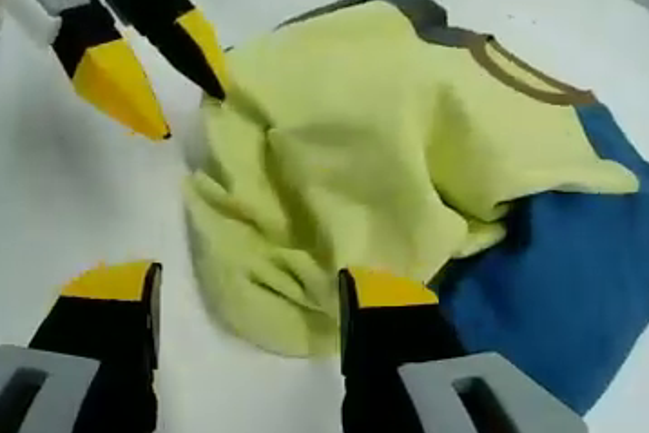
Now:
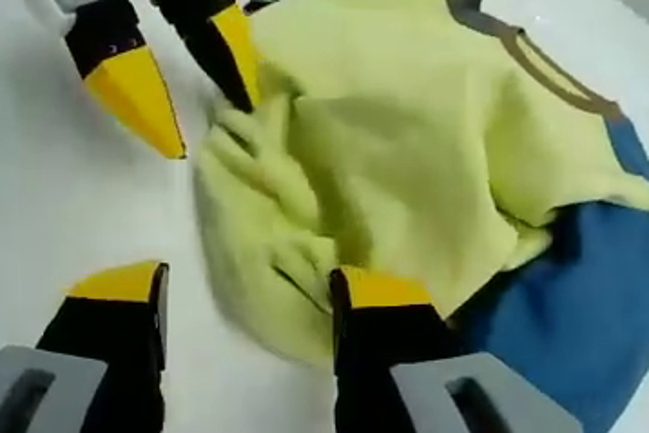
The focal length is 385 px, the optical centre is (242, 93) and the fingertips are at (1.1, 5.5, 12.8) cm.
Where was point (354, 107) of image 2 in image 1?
[318, 131]
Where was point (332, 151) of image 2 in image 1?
[298, 172]
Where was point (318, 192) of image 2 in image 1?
[289, 216]
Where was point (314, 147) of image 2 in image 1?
[284, 171]
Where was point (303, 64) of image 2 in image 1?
[273, 98]
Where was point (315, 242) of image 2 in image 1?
[289, 255]
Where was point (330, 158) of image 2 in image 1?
[297, 178]
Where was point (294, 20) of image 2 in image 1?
[265, 59]
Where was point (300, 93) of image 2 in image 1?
[270, 125]
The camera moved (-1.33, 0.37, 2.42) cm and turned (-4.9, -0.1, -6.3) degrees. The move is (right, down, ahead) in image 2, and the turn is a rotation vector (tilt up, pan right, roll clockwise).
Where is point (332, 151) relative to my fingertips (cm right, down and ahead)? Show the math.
In image 1: (298, 172)
Lens distortion: small
Without the rotation = (298, 172) rotated by (4.9, 0.1, 6.3) degrees = (291, 144)
Shift in x = 291 - 332 = -41 px
Pixels from centre = 291 - 242 = 49 px
Depth = (focal length × move right - pixels from centre × move ahead) / shift = (385 × (-1.33) - 49 × 2.42) / (-41) = (-512.05 - 118.58) / (-41) = -630.63 / (-41) = 15.4 cm
Right of the camera = (x - centre x) × depth / focal length = (332 - 242) × 15.4 / 385 = 3.6 cm
Down from the camera = (y - centre y) × depth / focal length = (151 - 93) × 15.4 / 385 = 2.3 cm
Offset = (right, down, depth) - fingertips = (3.6, 2.3, 15.4) - (1.1, 5.5, 12.8) = (2.5, -3.2, 2.6) cm
Would the fingertips close on that exact spot? no
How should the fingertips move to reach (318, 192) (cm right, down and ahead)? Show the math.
In image 1: (289, 216)
Lens distortion: small
Without the rotation = (289, 216) rotated by (4.9, 0.1, 6.3) degrees = (277, 185)
Shift in x = 277 - 318 = -41 px
Pixels from centre = 277 - 242 = 35 px
Depth = (focal length × move right - pixels from centre × move ahead) / shift = (385 × (-1.33) - 35 × 2.42) / (-41) = (-512.05 - 84.7) / (-41) = -596.75 / (-41) = 14.6 cm
Right of the camera ≈ 3.0 cm
Down from the camera ≈ 3.9 cm
Offset = (right, down, depth) - fingertips = (3.0, 3.9, 14.6) - (1.1, 5.5, 12.8) = (1.9, -1.6, 1.8) cm
Would the fingertips close on that exact spot? no
